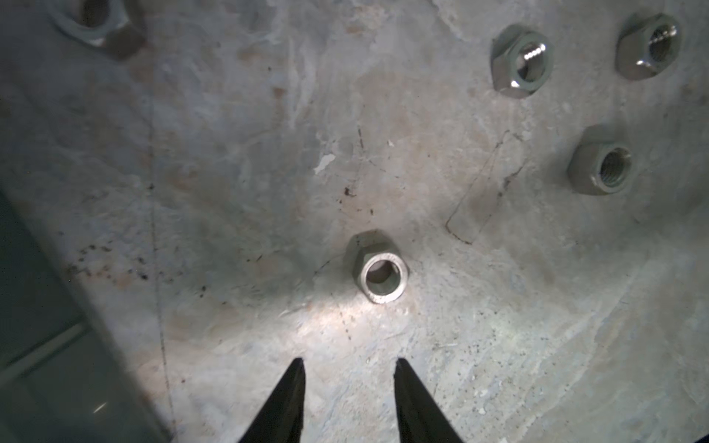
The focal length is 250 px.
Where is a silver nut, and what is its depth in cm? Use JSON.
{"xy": [523, 65], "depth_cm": 11.3}
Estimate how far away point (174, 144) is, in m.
0.104
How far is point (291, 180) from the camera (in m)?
0.113
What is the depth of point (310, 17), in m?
0.101
